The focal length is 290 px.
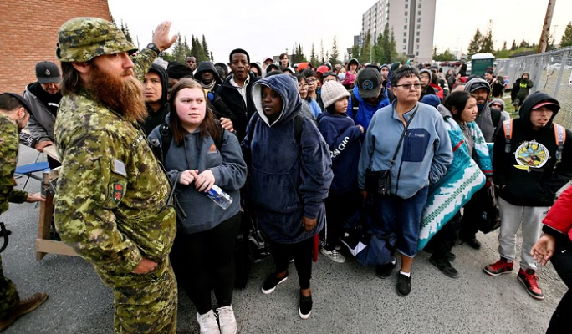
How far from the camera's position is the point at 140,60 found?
7.11 ft

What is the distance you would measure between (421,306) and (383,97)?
9.02ft

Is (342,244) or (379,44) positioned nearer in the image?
(342,244)

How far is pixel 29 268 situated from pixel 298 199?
10.5 ft

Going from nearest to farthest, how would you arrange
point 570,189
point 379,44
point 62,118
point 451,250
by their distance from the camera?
point 62,118
point 570,189
point 451,250
point 379,44

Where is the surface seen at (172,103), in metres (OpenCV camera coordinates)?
(-0.82, -0.46, 2.07)

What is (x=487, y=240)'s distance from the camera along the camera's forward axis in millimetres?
3562

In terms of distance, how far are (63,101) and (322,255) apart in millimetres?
2862

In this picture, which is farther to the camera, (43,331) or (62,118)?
(43,331)

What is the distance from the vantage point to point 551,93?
9539mm

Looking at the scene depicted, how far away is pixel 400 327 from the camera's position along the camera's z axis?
234 centimetres

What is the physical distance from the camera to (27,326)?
2.47 metres

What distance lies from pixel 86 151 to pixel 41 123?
3485 millimetres

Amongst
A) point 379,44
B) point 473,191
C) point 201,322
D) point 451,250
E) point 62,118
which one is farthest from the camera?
point 379,44

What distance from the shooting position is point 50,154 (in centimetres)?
339

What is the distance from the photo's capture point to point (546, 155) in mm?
2586

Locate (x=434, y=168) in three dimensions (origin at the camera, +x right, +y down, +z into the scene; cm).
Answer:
(140, 1, 270)

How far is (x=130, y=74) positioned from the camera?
1.51 metres

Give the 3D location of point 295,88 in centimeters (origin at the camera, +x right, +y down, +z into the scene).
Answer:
(7, -61, 223)

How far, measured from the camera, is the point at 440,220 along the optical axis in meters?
2.88

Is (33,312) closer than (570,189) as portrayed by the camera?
No

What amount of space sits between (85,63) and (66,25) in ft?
0.61

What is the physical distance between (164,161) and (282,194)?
36.7 inches
